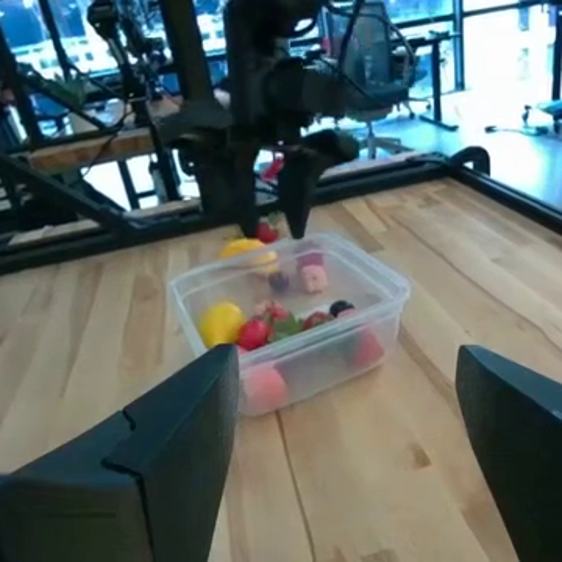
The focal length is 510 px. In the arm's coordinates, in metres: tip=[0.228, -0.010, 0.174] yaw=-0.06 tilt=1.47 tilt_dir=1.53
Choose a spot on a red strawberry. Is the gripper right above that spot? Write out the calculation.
Red strawberry: at (255, 330)
Spot straight below the gripper: below the picture
Gap right in the picture ≈ -0.082 m
Gap up in the picture ≈ 0.266 m
Picture right, in the arm's axes = (cos(yaw), sin(yaw)) = (cos(-0.06), sin(-0.06)) = (0.998, -0.060)
Picture up, in the arm's axes = (-sin(yaw), cos(yaw)) = (0.060, 0.998)
Move = gap right · picture right + gap up · picture up = -0.082 · (0.998, -0.060) + 0.266 · (0.060, 0.998) = (-0.066, 0.270) m
Target = tip + move = (0.228, -0.010) + (-0.066, 0.270) = (0.162, 0.260) m
Distance to move = √((-0.066)² + 0.270²) = 0.278 m
Lined up (within 0.02 m)? 0.278 ≥ 0.02, so no
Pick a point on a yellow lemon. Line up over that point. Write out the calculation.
Yellow lemon: at (224, 319)
Spot straight below the gripper: below the picture
Gap right in the picture ≈ -0.110 m
Gap up in the picture ≈ 0.284 m
Picture right, in the arm's axes = (cos(yaw), sin(yaw)) = (cos(-0.06), sin(-0.06)) = (0.998, -0.060)
Picture up, in the arm's axes = (-sin(yaw), cos(yaw)) = (0.060, 0.998)
Move = gap right · picture right + gap up · picture up = -0.110 · (0.998, -0.060) + 0.284 · (0.060, 0.998) = (-0.093, 0.290) m
Target = tip + move = (0.228, -0.010) + (-0.093, 0.290) = (0.135, 0.280) m
Distance to move = √((-0.093)² + 0.290²) = 0.305 m
Lined up already (within 0.02 m)? 0.305 ≥ 0.02, so no
